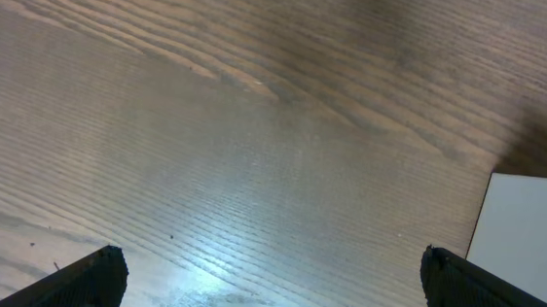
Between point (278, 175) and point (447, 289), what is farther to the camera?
point (278, 175)

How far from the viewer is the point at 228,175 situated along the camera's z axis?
297 millimetres

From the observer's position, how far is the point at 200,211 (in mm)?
298

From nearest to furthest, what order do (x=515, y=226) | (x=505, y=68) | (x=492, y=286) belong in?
(x=492, y=286) < (x=515, y=226) < (x=505, y=68)

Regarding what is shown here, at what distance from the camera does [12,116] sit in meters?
0.300

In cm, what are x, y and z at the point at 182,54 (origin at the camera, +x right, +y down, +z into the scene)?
(-8.6, -9.3, 29.7)

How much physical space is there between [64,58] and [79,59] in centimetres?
1.5

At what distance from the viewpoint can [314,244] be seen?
296mm

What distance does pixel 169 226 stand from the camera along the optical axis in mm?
298

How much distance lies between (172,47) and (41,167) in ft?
0.565

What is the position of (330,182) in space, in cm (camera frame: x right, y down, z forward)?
(5.3, 2.7, 29.5)

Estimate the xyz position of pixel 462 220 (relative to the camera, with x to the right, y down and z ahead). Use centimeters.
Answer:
(17.6, 6.2, 29.4)

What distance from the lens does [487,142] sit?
29.3 centimetres

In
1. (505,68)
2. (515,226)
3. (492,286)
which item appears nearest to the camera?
(492,286)

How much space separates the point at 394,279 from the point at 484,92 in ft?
0.632

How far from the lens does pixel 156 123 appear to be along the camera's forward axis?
0.298 m

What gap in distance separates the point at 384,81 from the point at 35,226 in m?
0.361

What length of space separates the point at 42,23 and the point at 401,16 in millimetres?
342

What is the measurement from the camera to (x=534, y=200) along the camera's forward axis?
231 millimetres

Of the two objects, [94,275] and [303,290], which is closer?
[94,275]

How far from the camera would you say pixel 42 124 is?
299 mm

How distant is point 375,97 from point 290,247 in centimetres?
16.0

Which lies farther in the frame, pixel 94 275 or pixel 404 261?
pixel 404 261
